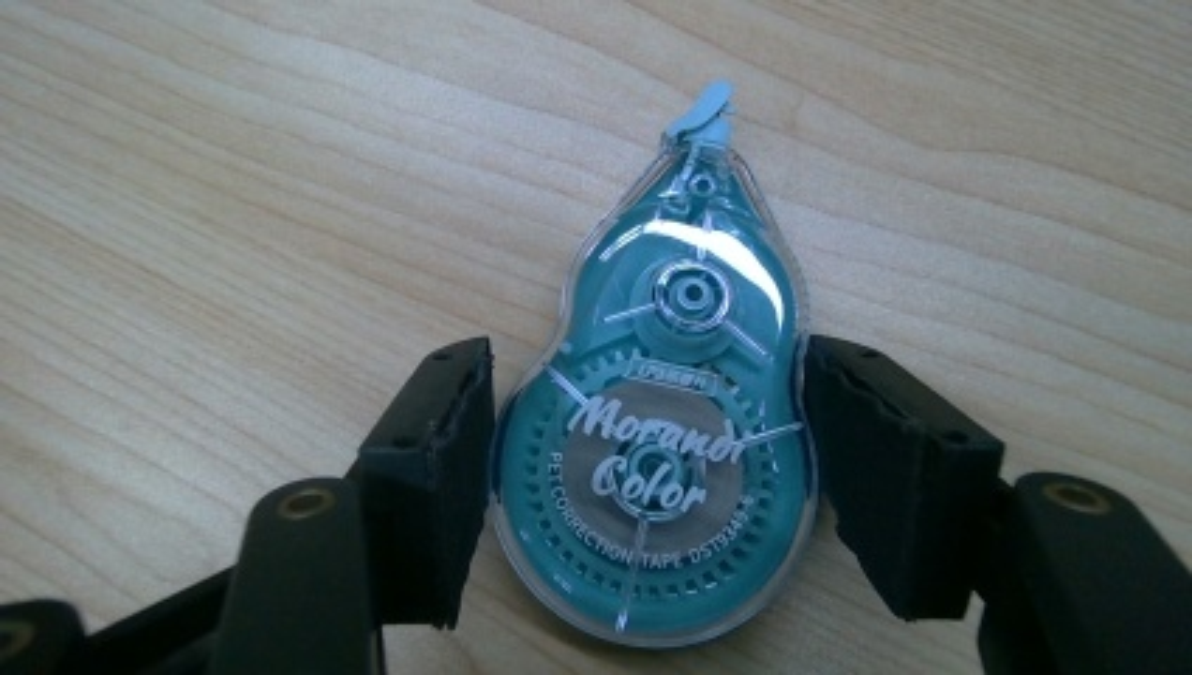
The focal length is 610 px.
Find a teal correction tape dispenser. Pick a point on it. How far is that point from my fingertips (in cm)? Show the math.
Where the fingertips would meet: pixel (643, 372), depth ≈ 11.2 cm
Teal correction tape dispenser: pixel (656, 473), depth ≈ 8.2 cm
Forward = object depth - fingertip depth = 8.2 - 11.2 = -3.0 cm
Right of the fingertips ≈ -0.1 cm
Down from the fingertips ≈ 1.2 cm
Straight-line distance = √(forward² + right² + down²) = √((-3.0)² + (-0.1)² + 1.2²) = 3.2 cm
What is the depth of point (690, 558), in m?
0.082
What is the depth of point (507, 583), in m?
0.104
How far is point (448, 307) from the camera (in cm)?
11.4
